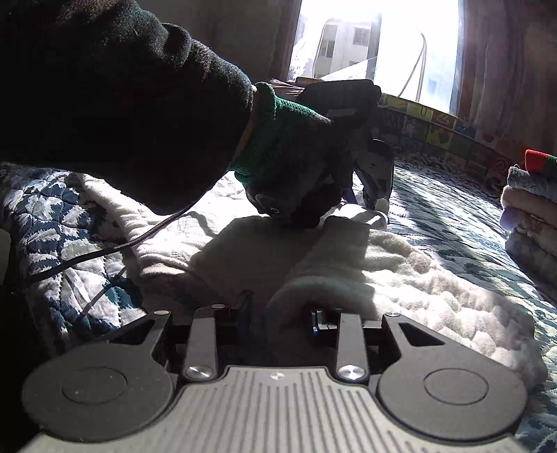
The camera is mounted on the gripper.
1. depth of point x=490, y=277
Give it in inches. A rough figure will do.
About 9 in
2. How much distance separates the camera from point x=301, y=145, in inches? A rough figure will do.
About 7 in
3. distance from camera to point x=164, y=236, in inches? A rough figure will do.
About 8 in
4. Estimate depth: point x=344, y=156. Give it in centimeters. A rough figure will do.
About 22 cm
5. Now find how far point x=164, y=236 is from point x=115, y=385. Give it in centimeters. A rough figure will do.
About 16 cm
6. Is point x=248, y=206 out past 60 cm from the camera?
No
